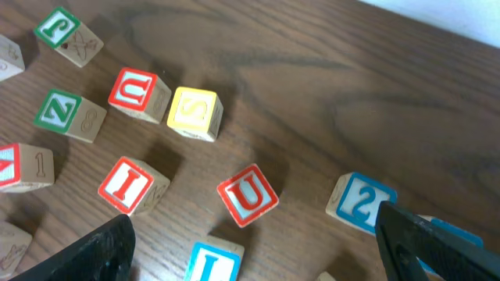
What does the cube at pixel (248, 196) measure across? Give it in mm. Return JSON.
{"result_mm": 30}
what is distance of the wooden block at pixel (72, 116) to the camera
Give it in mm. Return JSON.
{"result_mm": 183}
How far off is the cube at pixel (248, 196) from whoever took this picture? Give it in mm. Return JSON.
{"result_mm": 160}
